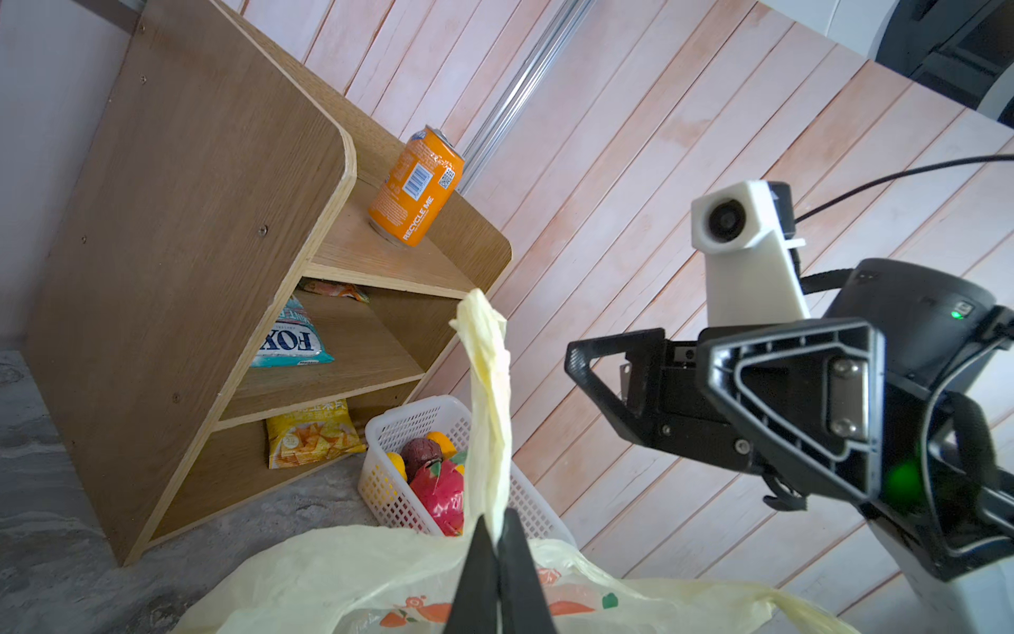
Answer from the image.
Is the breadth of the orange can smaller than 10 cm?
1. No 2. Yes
2
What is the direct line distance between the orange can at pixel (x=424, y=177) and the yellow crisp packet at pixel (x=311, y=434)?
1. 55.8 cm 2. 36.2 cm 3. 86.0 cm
2
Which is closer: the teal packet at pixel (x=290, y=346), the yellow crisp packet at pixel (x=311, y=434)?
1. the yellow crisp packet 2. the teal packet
2
